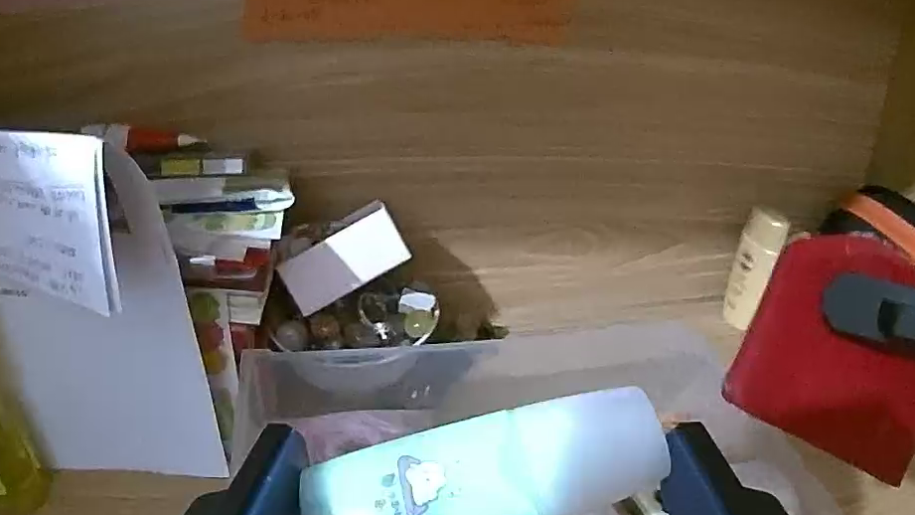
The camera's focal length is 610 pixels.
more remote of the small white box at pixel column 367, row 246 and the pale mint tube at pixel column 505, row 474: the small white box
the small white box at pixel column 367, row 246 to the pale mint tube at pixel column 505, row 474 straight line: 25 cm
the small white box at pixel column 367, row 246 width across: 3 cm
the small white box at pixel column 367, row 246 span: 7 cm
